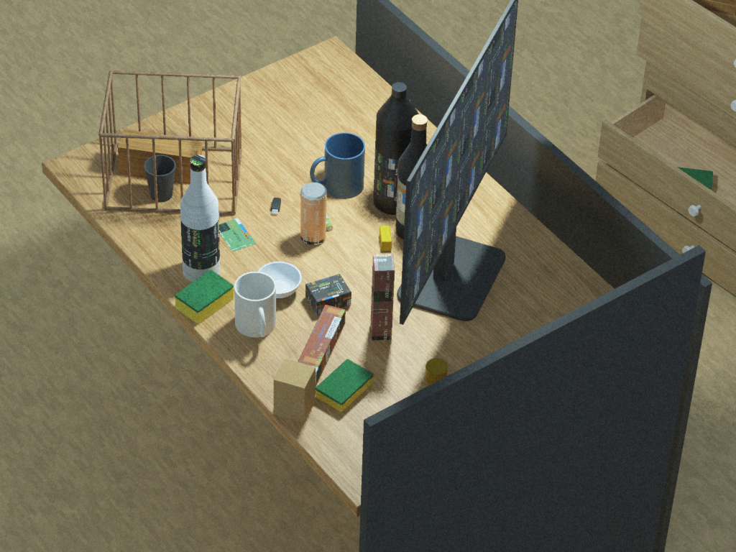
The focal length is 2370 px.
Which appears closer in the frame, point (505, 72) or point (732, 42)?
point (505, 72)

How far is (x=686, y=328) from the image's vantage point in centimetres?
462.4

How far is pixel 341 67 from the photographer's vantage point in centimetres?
527.3

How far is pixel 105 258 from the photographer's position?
5857 mm

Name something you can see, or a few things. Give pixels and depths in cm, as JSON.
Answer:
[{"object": "box", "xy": [328, 293], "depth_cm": 471.4}, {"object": "mug", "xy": [255, 304], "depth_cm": 460.9}]

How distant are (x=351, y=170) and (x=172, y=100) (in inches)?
58.26

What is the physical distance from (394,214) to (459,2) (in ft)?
5.940

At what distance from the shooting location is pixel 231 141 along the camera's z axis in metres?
4.776

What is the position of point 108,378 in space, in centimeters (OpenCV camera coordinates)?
(-61.2, 24.1, 557.1)

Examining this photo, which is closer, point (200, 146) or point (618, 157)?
point (200, 146)

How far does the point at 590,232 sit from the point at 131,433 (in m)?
1.228

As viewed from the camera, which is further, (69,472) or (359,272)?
(69,472)

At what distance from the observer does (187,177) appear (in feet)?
16.322

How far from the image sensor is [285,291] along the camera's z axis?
15.624ft

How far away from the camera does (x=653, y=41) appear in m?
5.722

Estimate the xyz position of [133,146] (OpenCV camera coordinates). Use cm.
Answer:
(-49.1, -27.2, 495.5)

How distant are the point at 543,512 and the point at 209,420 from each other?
1.058m

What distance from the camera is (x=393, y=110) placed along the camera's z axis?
4762 millimetres
